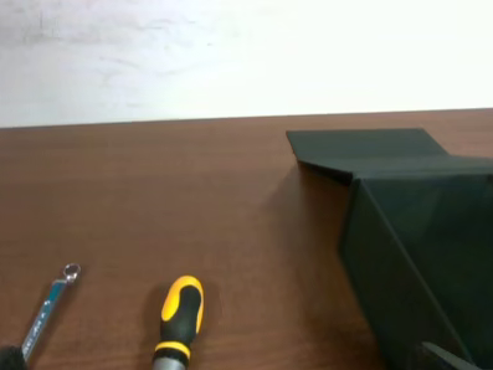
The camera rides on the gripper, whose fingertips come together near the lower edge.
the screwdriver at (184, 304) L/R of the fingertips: left
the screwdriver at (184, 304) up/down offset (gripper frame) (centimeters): down by 11
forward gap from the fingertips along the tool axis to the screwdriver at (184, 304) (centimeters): 17
